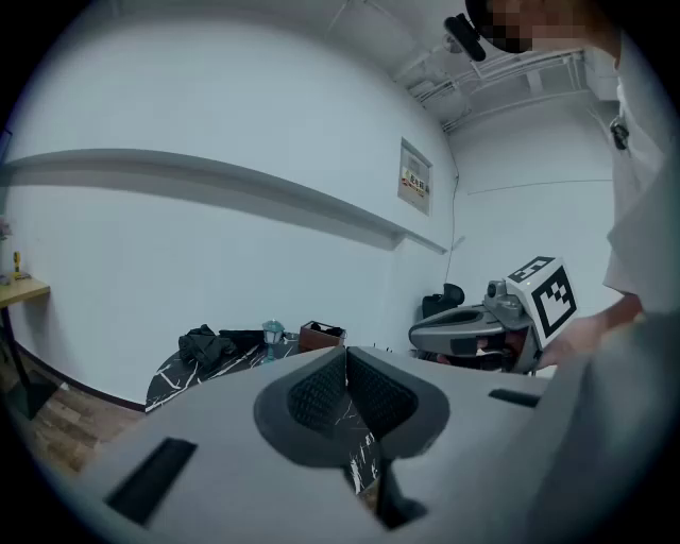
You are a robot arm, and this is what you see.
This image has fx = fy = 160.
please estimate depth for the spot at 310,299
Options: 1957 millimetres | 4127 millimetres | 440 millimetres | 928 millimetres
928 millimetres
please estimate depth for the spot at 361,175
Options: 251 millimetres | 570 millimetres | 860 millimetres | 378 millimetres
860 millimetres
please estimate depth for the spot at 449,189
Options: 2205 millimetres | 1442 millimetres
1442 millimetres
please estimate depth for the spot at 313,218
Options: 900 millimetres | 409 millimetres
900 millimetres
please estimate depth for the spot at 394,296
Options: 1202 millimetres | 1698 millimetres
1202 millimetres
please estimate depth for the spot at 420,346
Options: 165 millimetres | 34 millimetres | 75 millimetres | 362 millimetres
165 millimetres
